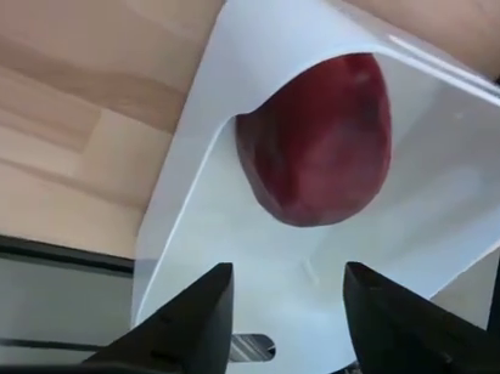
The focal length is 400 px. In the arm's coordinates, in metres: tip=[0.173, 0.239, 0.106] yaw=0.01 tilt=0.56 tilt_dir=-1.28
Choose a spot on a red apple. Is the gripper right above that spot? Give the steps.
Red apple: at (318, 139)
Where the gripper would land: (260, 136)
Offset right in the image ≈ 0.019 m
Offset up in the image ≈ 0.003 m
Image right, in the arm's axes = (cos(yaw), sin(yaw)) = (cos(0.01), sin(0.01)) = (1.000, 0.010)
Image up, in the arm's axes = (-sin(yaw), cos(yaw)) = (-0.010, 1.000)
Move = offset right * image right + offset up * image up = 0.019 * (1.000, 0.010) + 0.003 * (-0.010, 1.000) = (0.019, 0.003) m
Goal = tip + move = (0.173, 0.239) + (0.019, 0.003) = (0.192, 0.242) m
Length of the move = sqrt(0.019^2 + 0.003^2) = 0.019 m
Lined up (within 0.02 m)? 0.019 < 0.02, so yes
